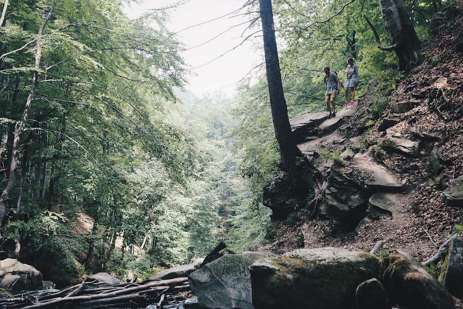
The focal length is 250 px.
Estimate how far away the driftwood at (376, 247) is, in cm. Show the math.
Endpoints: (383, 240), (371, 253)
True size ≈ 30.5 cm
Size in the image = √((383 − 371)² + (253 − 240)²) = 18 px
Depth = focal length × true size ÷ size in the image = 250 × 30.5 ÷ 18 = 423.6 cm
